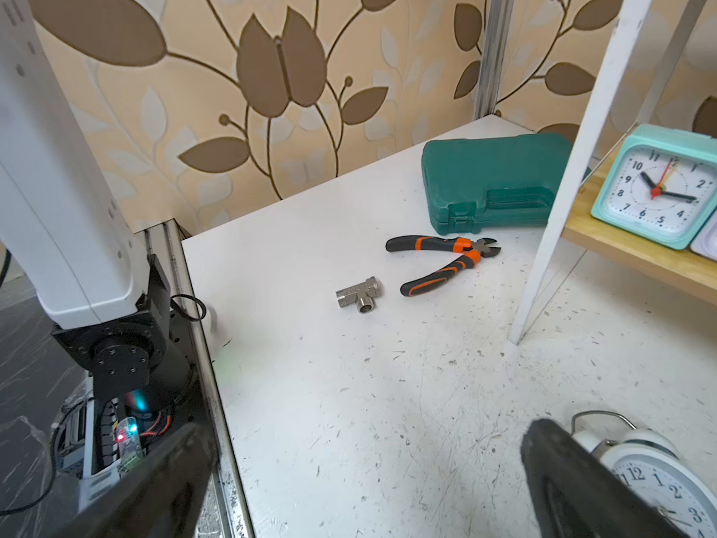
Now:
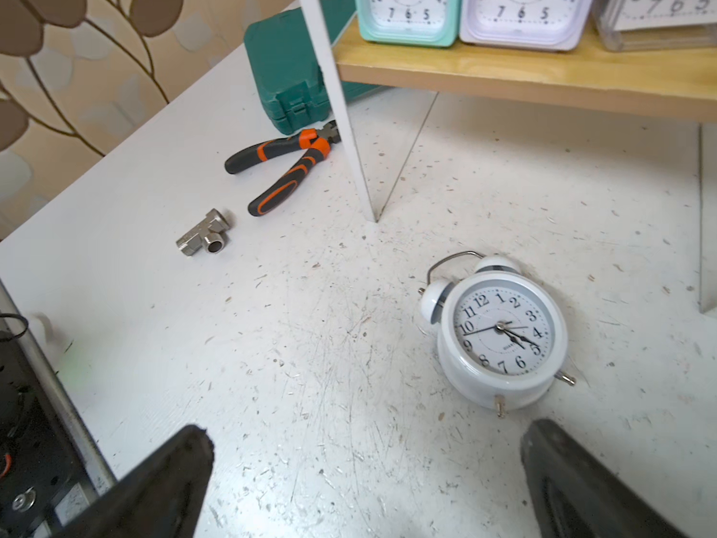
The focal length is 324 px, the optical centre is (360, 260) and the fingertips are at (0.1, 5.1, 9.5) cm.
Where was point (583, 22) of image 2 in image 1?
out of view
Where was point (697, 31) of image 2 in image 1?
out of view
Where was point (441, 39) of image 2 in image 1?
[671, 242]
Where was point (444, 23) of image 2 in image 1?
[678, 232]
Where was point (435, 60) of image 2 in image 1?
[656, 254]
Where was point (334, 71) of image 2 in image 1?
[560, 230]
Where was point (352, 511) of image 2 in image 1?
out of view
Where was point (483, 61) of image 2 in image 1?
[707, 272]
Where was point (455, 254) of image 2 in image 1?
[600, 411]
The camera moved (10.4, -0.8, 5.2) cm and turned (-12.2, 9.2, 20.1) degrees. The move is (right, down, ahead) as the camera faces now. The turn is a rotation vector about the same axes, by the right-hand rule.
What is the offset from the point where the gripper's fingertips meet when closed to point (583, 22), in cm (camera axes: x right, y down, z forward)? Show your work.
Same point in image 1: out of view, so can't triangulate
Estimated depth ≈ 15.2 cm
Right of the camera ≈ 10.4 cm
Down from the camera ≈ -10.4 cm
From the fingertips = (right, down, depth) - fingertips = (10.4, -10.4, 15.2) - (0.1, 5.1, 9.5) = (10.3, -15.5, 5.7) cm
If I closed now, would that point be between the fingertips? no
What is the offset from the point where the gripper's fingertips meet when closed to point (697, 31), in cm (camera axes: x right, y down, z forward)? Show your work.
Same point in image 1: out of view, so can't triangulate
Estimated depth ≈ 14.5 cm
Right of the camera ≈ 15.1 cm
Down from the camera ≈ -9.6 cm
From the fingertips = (right, down, depth) - fingertips = (15.1, -9.6, 14.5) - (0.1, 5.1, 9.5) = (15.0, -14.7, 5.0) cm
If I closed now, would that point be between the fingertips? no
